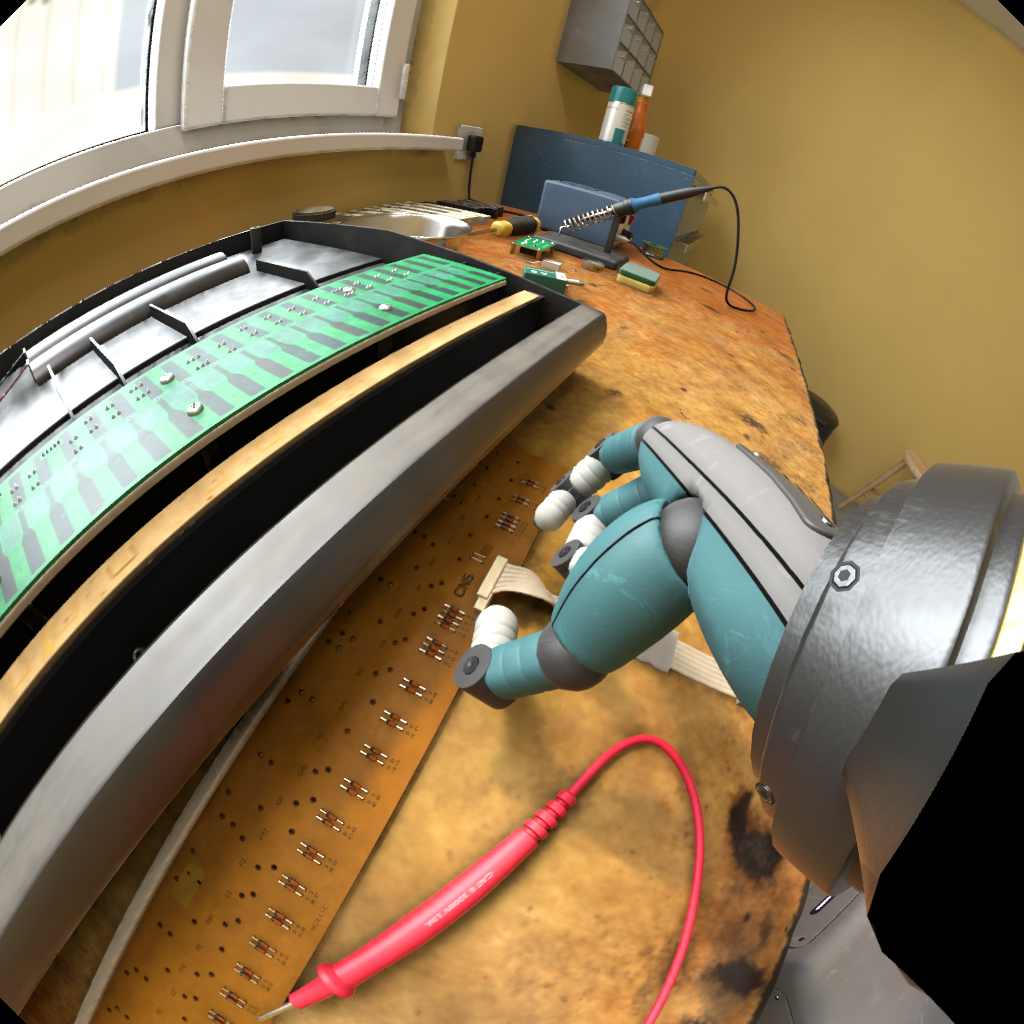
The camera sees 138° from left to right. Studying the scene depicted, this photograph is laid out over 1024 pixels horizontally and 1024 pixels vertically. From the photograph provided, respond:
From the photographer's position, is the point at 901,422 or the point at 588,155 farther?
the point at 901,422

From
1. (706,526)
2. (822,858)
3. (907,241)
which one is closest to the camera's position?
(822,858)

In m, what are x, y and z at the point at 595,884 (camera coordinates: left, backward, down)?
(-0.027, -0.097, 0.118)

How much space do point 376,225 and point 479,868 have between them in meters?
0.579

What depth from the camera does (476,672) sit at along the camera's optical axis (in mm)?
106

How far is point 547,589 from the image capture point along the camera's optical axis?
16.9 centimetres

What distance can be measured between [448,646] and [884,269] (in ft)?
6.613

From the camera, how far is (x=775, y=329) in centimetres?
55.0

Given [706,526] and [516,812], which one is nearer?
[706,526]

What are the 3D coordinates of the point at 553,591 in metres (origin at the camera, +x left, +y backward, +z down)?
(-0.017, -0.169, 0.032)

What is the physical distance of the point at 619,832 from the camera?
0.110 meters

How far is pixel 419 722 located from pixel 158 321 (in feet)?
0.984

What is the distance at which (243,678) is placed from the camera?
87 millimetres

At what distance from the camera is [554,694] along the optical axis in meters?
0.141

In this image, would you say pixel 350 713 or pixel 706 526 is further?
pixel 350 713

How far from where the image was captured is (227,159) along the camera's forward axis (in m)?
0.292

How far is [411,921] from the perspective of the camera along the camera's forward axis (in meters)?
0.076

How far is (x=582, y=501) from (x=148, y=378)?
7.49 inches

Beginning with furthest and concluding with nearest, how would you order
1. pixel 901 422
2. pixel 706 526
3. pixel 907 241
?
1. pixel 901 422
2. pixel 907 241
3. pixel 706 526

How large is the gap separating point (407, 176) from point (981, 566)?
0.915m

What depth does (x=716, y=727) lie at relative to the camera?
13.9 centimetres

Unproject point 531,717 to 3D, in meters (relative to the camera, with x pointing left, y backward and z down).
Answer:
(-0.007, -0.134, 0.070)

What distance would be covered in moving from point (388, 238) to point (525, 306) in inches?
5.89
